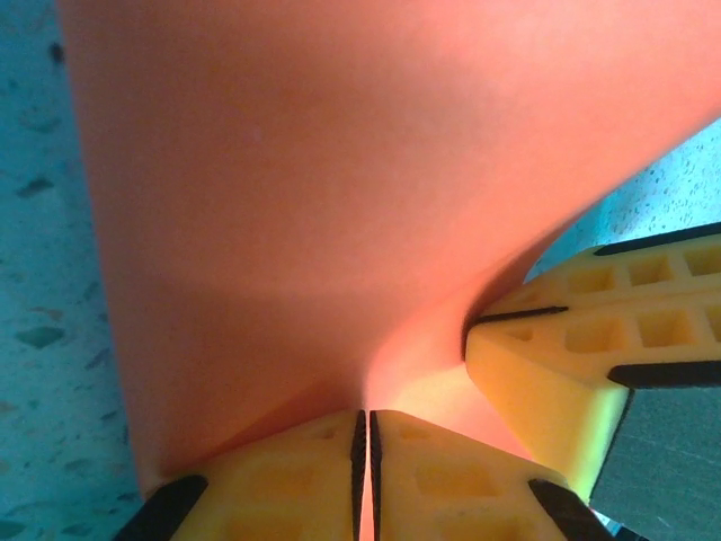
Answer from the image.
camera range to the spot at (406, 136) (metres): 0.078
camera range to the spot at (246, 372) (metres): 0.073
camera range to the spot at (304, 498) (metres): 0.059
